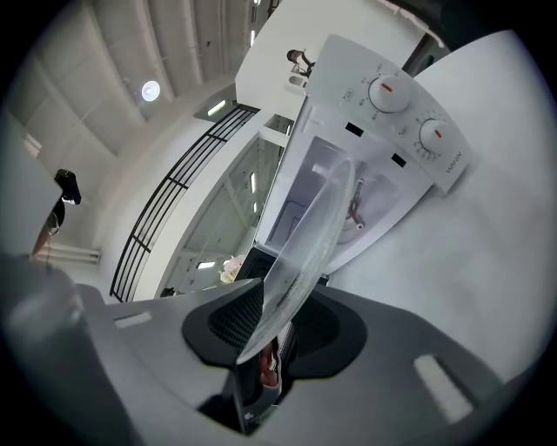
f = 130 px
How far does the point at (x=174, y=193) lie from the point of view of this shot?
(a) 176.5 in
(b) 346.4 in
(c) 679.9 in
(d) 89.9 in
d

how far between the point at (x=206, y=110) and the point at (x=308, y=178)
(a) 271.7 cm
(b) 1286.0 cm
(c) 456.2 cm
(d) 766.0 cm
c

